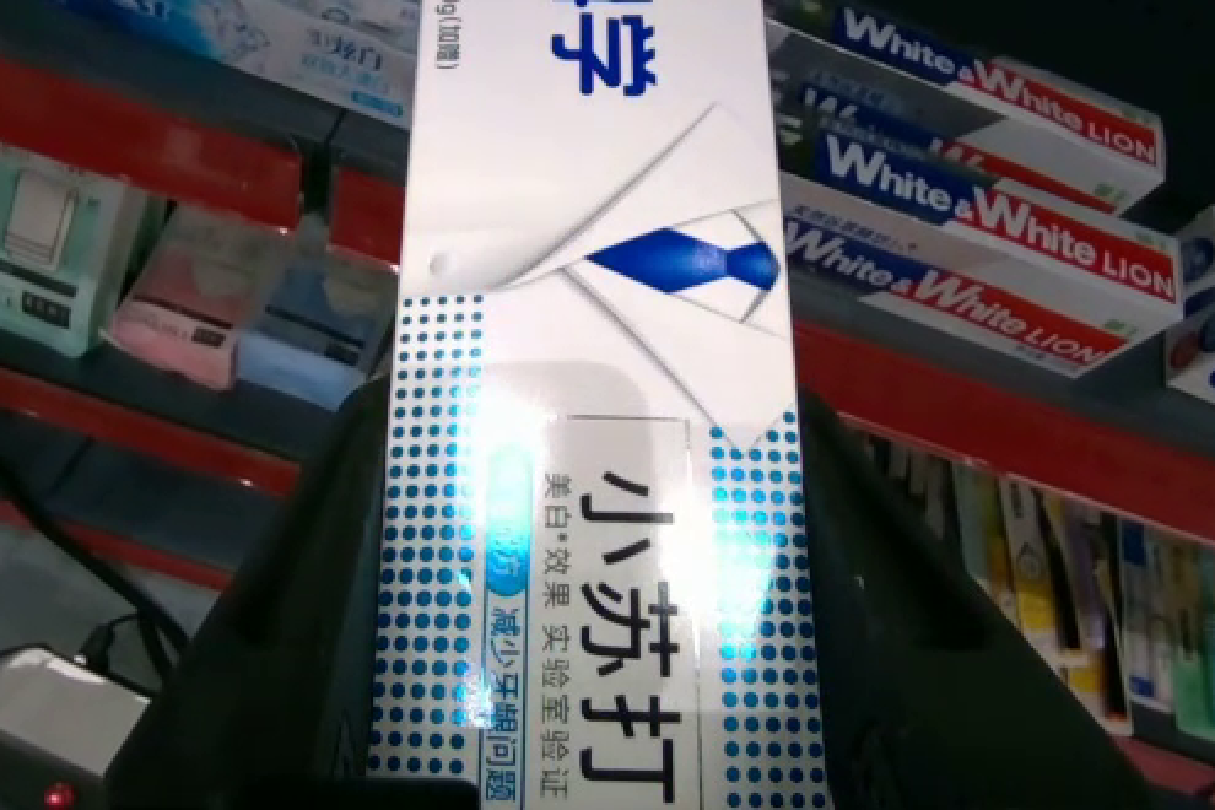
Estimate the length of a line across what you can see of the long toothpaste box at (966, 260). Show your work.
Physical span: about 6.3 cm
Edges: (942, 329), (995, 181)
Span in pixels = sqrt((995 - 942)^2 + (329 - 181)^2) = 157 px
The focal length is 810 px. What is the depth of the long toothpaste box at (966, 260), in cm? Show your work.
Depth = focal length * physical span / span in pixels = 810 * 6.3 / 157 = 32.5 cm
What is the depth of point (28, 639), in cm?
108.9
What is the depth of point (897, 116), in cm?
36.3
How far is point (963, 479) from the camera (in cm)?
79.4
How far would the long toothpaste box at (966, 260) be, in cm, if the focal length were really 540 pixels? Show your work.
Depth = focal length * physical span / span in pixels = 540 * 6.3 / 157 = 21.7 cm
